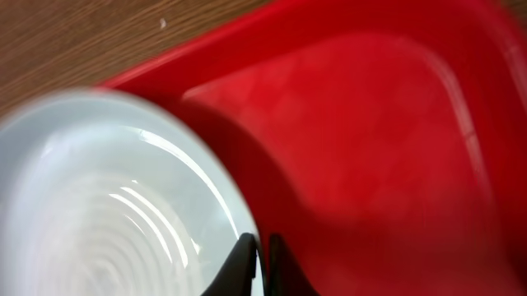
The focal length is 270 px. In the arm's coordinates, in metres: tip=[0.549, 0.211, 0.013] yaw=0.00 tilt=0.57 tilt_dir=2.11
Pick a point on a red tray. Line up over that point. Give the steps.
Red tray: pixel (350, 99)
Going straight down, the gripper lands at: (277, 229)
Error right in the image ≈ 0.031 m
Error up in the image ≈ 0.055 m
Image right, in the arm's axes = (cos(yaw), sin(yaw)) = (cos(0.00), sin(0.00)) = (1.000, 0.000)
Image up, in the arm's axes = (-sin(yaw), cos(yaw)) = (0.000, 1.000)
Move = error right * image right + error up * image up = 0.031 * (1.000, 0.000) + 0.055 * (0.000, 1.000) = (0.031, 0.055) m
Goal = tip + move = (0.549, 0.211) + (0.031, 0.055) = (0.580, 0.266) m
Length of the move = sqrt(0.031^2 + 0.055^2) = 0.063 m
Already lined up (within 0.02 m)? 0.063 >= 0.02, so no
